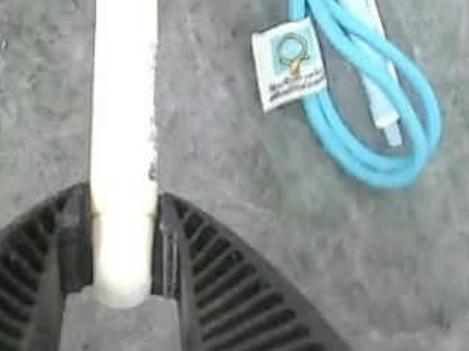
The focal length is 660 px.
### How far away does the white tag at (289,59) sit from the point where this was shot? Answer in a sentence.
I'd say 258 millimetres.

### Estimate the white tag at (289,59)'s real width, not how big it looks in the image. Answer in a sentence.
I'd estimate 27 millimetres.

